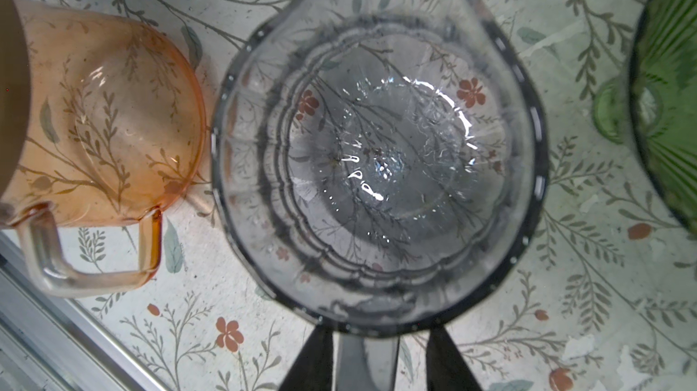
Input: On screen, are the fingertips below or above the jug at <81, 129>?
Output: below
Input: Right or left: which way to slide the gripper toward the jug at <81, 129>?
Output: left
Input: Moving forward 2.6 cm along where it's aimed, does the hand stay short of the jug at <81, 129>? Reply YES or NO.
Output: YES
